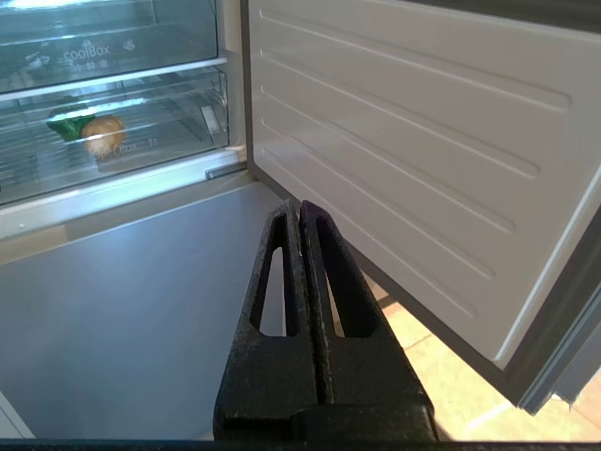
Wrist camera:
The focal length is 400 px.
Prompt: From where the camera sits, does pixel <585, 88> lie nearer than pixel <122, 74>?
(1) No (2) Yes
Response: (2) Yes

Prompt: distance pixel <585, 176> and pixel <238, 86>
(1) 576 mm (2) 268 mm
Response: (1) 576 mm

Prompt: Tell me the distance from the viewpoint to pixel <585, 176>.
(1) 311 mm (2) 683 mm (3) 142 mm
Response: (1) 311 mm

